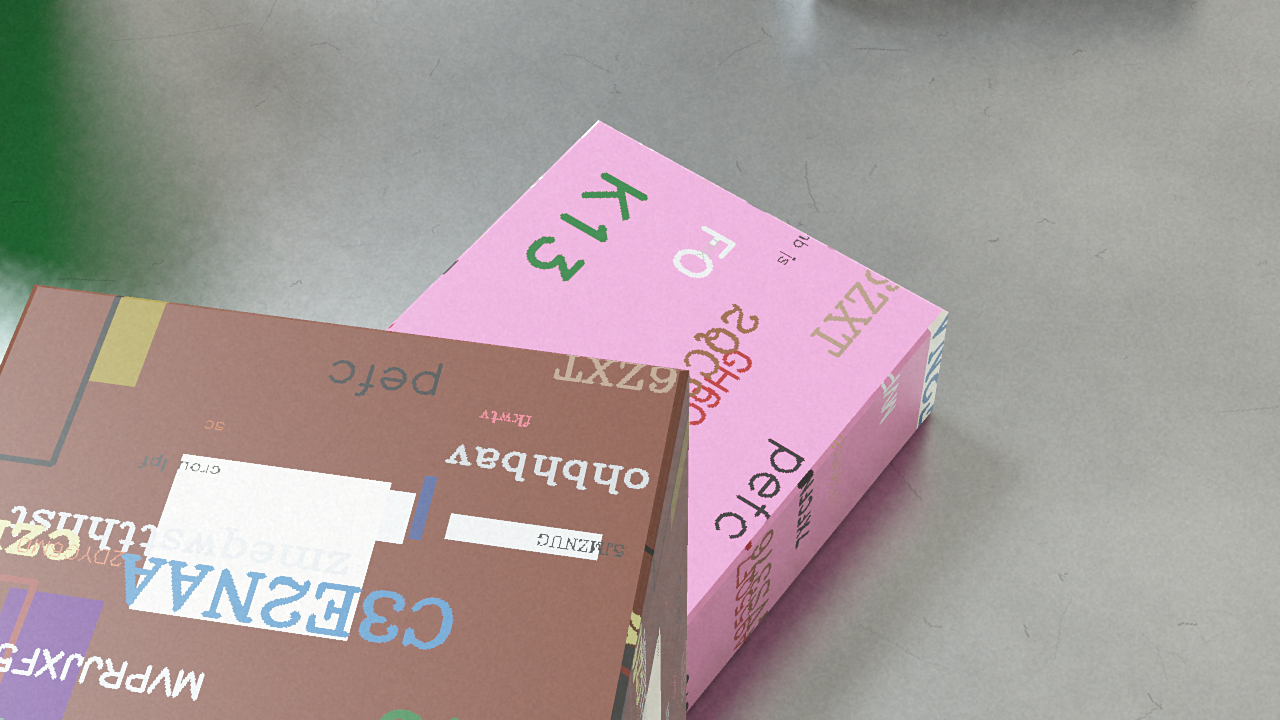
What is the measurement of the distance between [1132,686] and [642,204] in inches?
4.63

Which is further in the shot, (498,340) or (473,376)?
(498,340)

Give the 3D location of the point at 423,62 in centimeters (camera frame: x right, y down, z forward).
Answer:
(-4.4, -6.1, 45.6)

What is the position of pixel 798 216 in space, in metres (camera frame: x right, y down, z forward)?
(0.031, -0.028, 0.431)

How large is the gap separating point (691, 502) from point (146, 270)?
0.129 metres

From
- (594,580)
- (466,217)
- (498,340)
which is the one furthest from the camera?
(466,217)

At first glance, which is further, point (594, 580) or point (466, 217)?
point (466, 217)

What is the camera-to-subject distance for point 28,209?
0.434 m

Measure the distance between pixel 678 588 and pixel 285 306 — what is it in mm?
205

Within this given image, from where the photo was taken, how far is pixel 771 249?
0.387 metres

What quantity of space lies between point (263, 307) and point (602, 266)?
73mm

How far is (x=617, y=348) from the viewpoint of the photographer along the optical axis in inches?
14.74

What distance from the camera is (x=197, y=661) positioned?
191 millimetres

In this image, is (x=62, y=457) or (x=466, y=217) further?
(x=466, y=217)

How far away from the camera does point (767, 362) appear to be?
1.222 feet

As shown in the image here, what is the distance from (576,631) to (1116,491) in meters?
0.219

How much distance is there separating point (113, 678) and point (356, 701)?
0.069 feet

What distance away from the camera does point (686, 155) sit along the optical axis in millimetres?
440

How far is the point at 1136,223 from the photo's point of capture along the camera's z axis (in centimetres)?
42.9

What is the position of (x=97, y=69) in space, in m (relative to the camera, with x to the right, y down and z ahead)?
(-0.111, -0.059, 0.456)

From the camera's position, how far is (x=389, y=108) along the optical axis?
1.473 ft

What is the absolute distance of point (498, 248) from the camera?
388mm

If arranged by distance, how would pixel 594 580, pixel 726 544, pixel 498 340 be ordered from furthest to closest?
pixel 498 340, pixel 726 544, pixel 594 580
